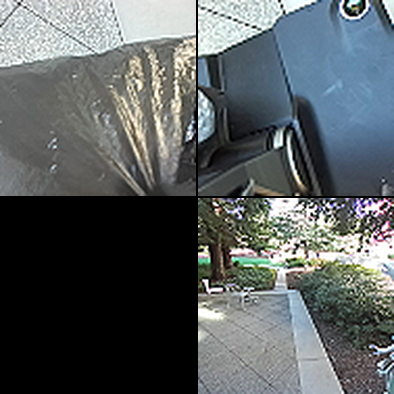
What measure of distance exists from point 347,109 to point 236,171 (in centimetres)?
23.3

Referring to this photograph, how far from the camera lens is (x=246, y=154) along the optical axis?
35.4cm

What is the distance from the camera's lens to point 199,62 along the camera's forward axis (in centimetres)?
55.2

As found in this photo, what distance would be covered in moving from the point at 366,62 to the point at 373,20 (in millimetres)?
84

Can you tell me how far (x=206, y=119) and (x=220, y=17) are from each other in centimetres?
61.4

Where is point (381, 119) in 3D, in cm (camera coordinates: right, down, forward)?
(15.1, 3.8, 38.3)

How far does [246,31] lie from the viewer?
796mm

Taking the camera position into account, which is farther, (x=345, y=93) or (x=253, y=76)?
(x=253, y=76)

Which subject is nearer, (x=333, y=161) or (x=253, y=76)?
(x=333, y=161)

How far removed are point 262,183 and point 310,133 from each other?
0.499 ft

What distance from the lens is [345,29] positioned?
0.424 meters

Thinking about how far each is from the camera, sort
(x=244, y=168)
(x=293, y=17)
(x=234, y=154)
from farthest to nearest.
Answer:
(x=293, y=17), (x=234, y=154), (x=244, y=168)

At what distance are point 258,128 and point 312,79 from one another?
6.59 inches

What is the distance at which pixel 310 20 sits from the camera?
0.451 m

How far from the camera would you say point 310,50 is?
1.452ft

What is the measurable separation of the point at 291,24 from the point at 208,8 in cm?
55.2

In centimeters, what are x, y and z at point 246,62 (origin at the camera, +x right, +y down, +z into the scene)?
(-12.5, -9.0, 53.3)

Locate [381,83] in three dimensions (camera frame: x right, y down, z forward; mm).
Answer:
(155, -26, 392)

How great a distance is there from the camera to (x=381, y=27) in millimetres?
404

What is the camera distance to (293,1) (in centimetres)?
74.6

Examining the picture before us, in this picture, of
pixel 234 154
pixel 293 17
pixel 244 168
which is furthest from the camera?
pixel 293 17

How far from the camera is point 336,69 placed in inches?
16.54

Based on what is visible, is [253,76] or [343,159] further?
[253,76]
